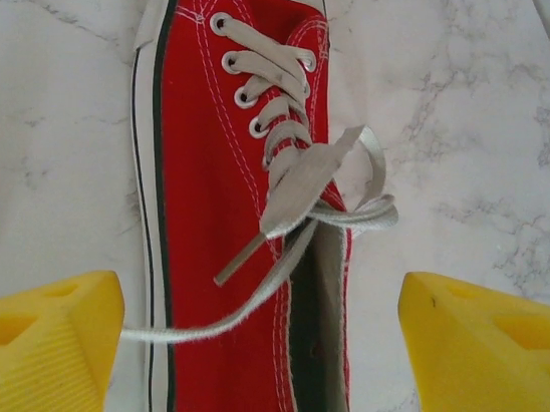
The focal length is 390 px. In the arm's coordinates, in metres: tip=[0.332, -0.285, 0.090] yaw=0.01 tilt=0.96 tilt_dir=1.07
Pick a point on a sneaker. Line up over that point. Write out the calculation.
Sneaker: at (250, 227)
Spot straight below the gripper: (187, 288)
Gap right in the picture ≈ 0.018 m
Gap up in the picture ≈ 0.021 m
Picture right, in the arm's axes = (cos(yaw), sin(yaw)) = (cos(0.01), sin(0.01)) = (1.000, 0.010)
Picture up, in the arm's axes = (-sin(yaw), cos(yaw)) = (-0.010, 1.000)
Move = gap right × picture right + gap up × picture up = 0.018 × (1.000, 0.010) + 0.021 × (-0.010, 1.000) = (0.018, 0.021) m
Target = tip + move = (0.332, -0.285) + (0.018, 0.021) = (0.350, -0.264) m
Distance to move = √(0.018² + 0.021²) = 0.028 m
Already lined up (within 0.02 m)? 0.028 ≥ 0.02, so no
